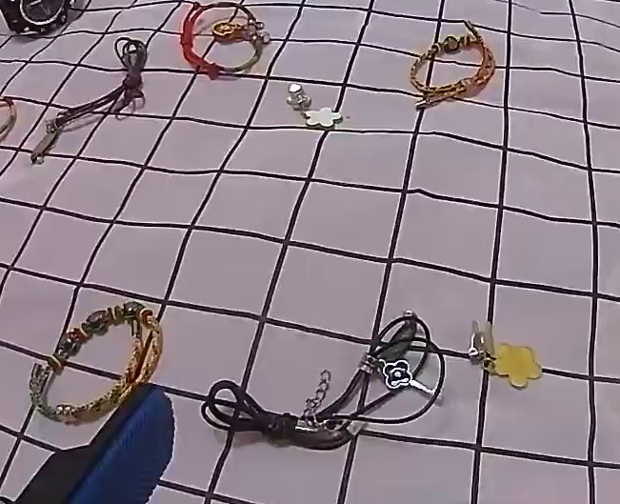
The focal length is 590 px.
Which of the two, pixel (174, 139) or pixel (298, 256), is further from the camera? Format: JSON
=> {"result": "pixel (174, 139)"}
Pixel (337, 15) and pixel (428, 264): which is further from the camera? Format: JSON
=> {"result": "pixel (337, 15)"}
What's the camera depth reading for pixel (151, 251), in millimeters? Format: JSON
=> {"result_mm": 270}
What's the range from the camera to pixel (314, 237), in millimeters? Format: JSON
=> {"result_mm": 263}
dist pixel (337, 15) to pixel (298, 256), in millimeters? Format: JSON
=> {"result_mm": 192}
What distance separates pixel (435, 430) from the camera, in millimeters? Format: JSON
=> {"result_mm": 210}
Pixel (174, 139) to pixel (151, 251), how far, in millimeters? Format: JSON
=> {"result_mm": 77}
